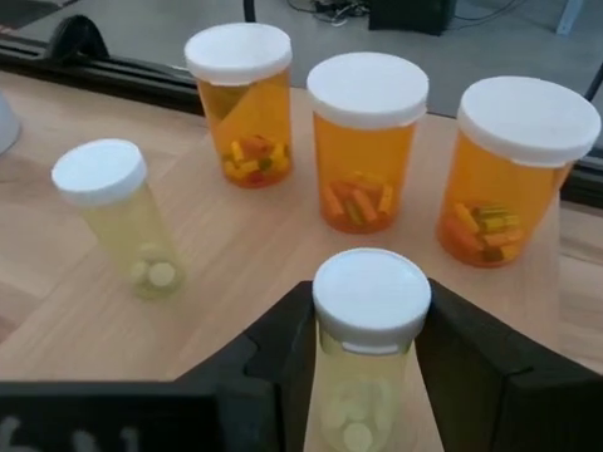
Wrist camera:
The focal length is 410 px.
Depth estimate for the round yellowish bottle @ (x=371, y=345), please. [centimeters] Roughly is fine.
9 cm
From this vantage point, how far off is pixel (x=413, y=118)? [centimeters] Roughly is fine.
15 cm
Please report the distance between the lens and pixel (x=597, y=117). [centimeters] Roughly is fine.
13 cm
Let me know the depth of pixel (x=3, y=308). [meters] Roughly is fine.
0.23 m
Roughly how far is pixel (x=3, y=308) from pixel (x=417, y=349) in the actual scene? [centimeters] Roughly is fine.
24 cm
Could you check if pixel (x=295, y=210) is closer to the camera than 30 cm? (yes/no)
yes
